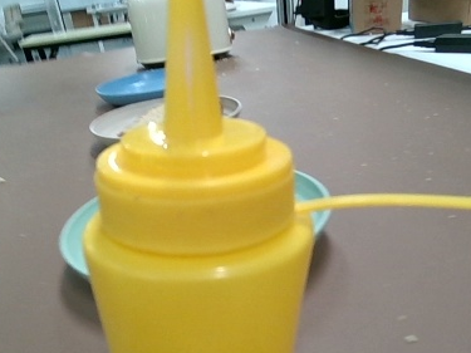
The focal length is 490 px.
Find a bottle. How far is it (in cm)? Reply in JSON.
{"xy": [199, 240], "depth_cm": 7.9}
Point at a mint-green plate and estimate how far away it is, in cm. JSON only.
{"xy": [310, 187], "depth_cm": 38.9}
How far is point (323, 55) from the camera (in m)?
1.05
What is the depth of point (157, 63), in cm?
115.2
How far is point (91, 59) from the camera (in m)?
1.43
